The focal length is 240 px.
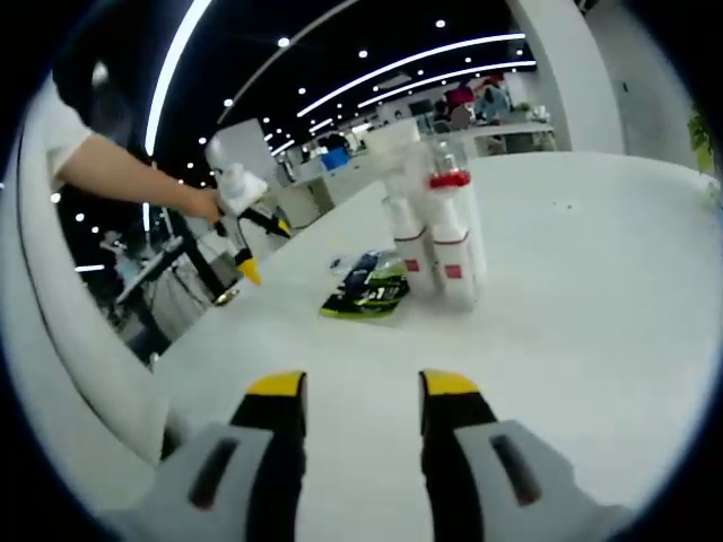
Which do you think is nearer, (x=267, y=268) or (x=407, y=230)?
(x=407, y=230)

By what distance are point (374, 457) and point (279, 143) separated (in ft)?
18.663

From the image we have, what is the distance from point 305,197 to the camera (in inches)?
144.50

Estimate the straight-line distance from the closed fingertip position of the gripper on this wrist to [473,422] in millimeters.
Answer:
71

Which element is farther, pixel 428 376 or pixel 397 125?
pixel 397 125

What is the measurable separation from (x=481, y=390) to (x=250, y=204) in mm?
398

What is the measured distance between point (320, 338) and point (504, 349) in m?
0.198

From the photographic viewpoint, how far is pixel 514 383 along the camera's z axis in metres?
0.135

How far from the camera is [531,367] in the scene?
0.451 ft

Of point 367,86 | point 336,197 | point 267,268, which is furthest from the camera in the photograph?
point 367,86

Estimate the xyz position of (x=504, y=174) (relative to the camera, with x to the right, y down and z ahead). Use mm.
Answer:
(385, -258, 528)

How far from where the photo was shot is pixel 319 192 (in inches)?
145.29

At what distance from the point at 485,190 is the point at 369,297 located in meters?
0.387

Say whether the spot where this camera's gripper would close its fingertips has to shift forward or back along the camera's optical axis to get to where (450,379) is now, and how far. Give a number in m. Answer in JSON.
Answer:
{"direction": "back", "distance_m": 0.035}

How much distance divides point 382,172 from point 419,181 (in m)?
0.040

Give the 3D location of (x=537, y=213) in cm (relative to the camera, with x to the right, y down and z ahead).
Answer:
(28.9, -9.1, 31.0)

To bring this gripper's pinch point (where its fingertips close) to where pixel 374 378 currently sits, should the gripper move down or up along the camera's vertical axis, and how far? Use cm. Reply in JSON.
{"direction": "down", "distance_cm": 4.2}

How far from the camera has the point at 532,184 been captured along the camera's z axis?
412mm

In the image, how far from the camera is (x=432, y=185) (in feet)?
0.644

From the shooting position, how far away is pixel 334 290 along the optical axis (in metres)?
0.343

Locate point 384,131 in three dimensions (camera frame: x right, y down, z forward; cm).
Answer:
(2.0, -13.2, 20.1)

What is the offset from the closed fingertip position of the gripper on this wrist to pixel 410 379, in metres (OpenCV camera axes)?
(0.028, 0.038, 0.052)

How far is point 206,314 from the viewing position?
0.467 metres

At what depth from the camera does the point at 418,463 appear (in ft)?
0.377

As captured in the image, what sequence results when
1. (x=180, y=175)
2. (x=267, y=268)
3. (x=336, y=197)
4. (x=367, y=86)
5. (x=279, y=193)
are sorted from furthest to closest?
1. (x=367, y=86)
2. (x=180, y=175)
3. (x=279, y=193)
4. (x=336, y=197)
5. (x=267, y=268)

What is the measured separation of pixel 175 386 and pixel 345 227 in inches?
20.52
